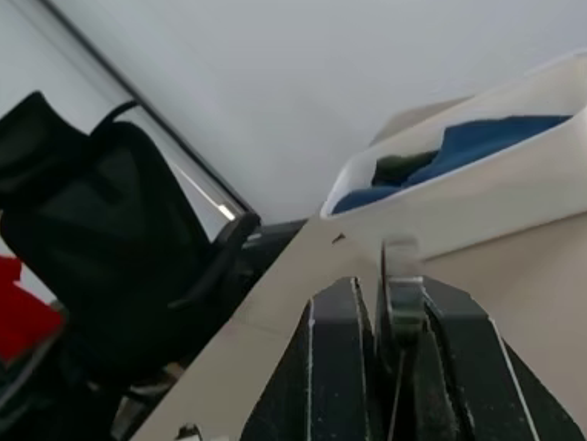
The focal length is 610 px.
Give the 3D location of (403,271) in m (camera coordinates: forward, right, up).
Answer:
(0.074, 0.014, -0.006)

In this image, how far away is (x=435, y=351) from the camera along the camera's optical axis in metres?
0.071

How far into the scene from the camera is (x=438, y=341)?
7.3 centimetres

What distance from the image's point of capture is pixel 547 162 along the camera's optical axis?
43.8cm

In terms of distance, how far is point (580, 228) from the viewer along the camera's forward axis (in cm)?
45.1

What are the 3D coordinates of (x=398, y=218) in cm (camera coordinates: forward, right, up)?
(53.6, 9.4, 0.1)

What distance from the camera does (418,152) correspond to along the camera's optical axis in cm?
59.8

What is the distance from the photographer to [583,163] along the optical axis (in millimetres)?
430

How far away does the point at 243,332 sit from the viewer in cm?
74.4

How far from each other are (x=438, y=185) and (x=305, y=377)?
0.441 meters

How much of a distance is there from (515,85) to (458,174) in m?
0.114

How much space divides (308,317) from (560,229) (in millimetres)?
437

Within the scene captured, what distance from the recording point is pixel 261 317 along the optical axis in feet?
2.425

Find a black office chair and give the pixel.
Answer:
[97, 234]
